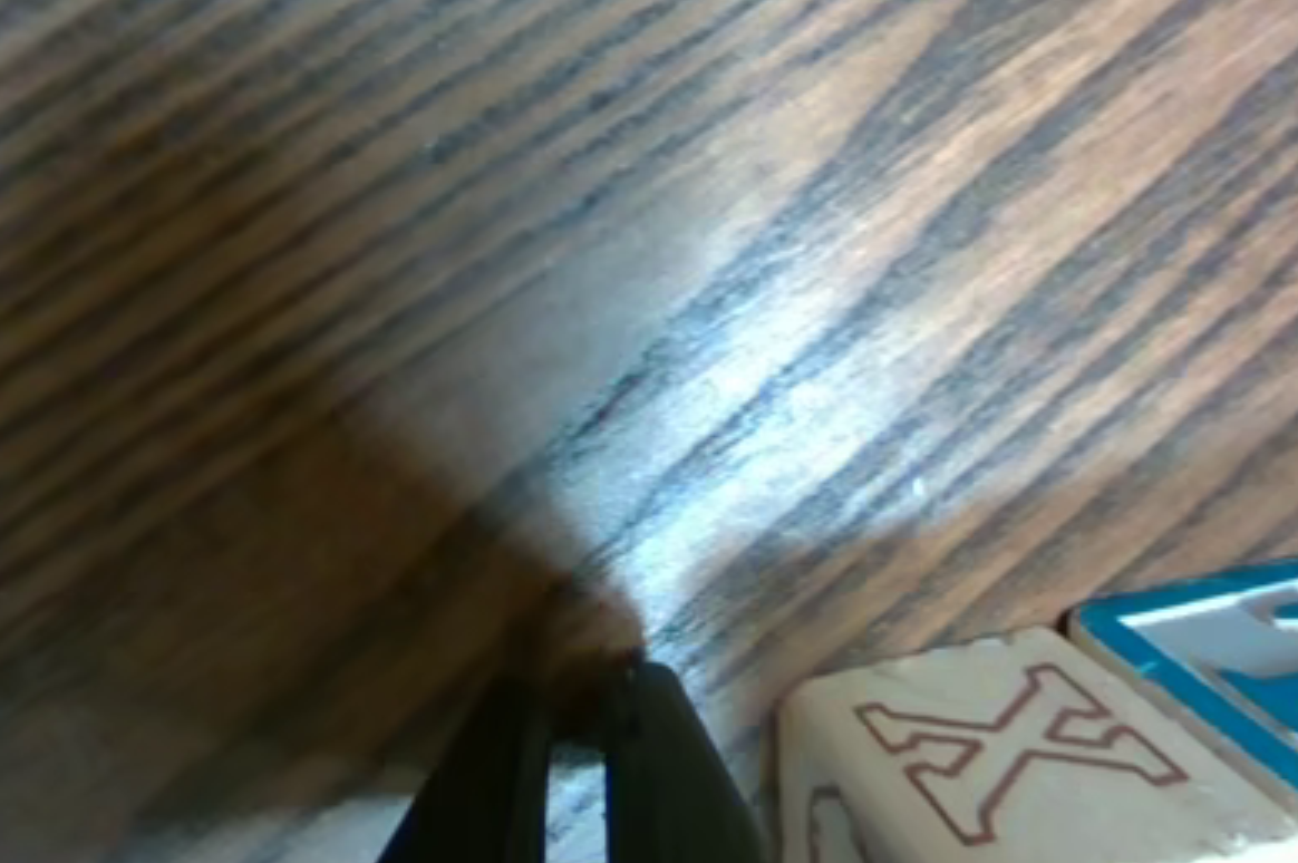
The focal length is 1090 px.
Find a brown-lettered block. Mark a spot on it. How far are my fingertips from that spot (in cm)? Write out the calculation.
Where the fingertips would meet: pixel (541, 726), depth ≈ 9.5 cm
Brown-lettered block: pixel (1008, 807), depth ≈ 8.4 cm
Ahead = object depth - fingertip depth = 8.4 - 9.5 = -1.1 cm
Right of the fingertips ≈ 3.6 cm
Down from the fingertips ≈ 0.3 cm
Distance = √(ahead² + right² + down²) = √((-1.1)² + 3.6² + 0.3²) = 3.8 cm
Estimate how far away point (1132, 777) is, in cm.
8.6
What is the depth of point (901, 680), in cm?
10.0
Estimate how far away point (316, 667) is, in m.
0.09
